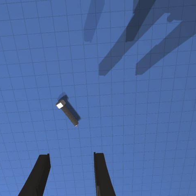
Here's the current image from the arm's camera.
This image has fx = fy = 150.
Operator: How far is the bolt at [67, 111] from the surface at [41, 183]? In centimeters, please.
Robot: 8.8 cm.
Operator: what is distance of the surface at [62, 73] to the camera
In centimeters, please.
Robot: 15.2 cm.
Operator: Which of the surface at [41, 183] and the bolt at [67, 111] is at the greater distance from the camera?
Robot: The bolt at [67, 111].
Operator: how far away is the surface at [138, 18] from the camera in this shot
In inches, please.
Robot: 5.6 in.
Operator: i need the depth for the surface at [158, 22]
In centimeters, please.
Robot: 14.4 cm.
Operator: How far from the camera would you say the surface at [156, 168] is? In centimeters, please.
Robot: 20.2 cm.
